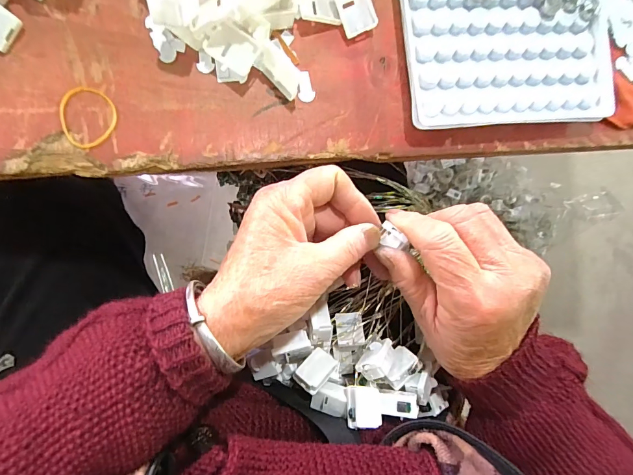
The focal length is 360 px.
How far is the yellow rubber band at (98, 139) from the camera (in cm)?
19.5
